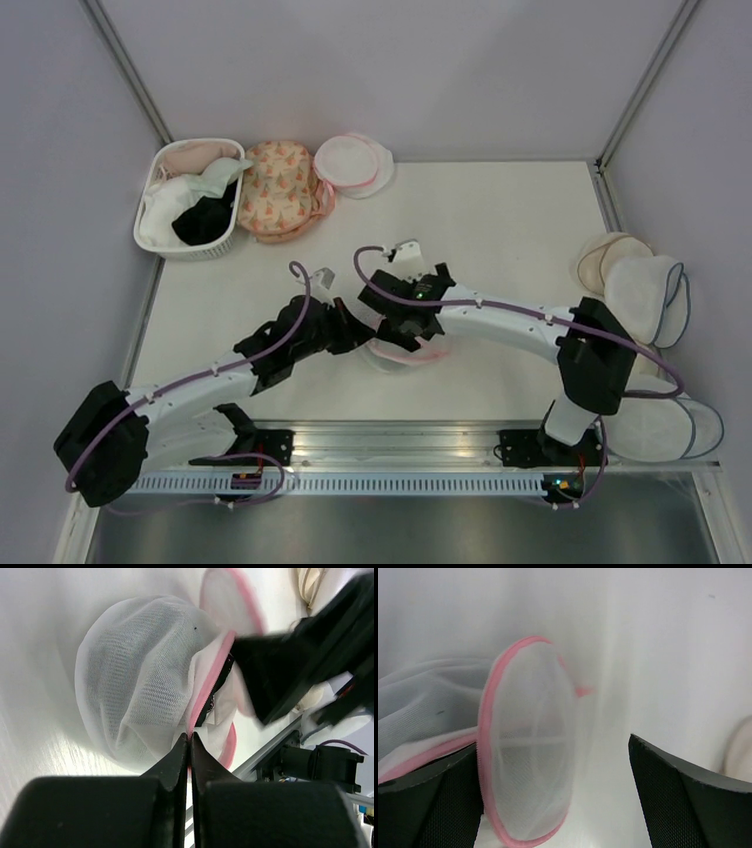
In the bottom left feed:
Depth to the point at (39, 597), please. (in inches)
Maybe 6.6 in.
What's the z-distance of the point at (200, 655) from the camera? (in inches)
Depth: 6.2 in.
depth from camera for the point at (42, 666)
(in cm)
The point at (42, 666) sits about 17.3 cm away.
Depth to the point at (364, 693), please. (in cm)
Somewhere near 12.5 cm.
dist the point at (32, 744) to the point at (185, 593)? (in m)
Straight line: 0.225 m.
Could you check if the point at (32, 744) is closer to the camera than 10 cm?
nope
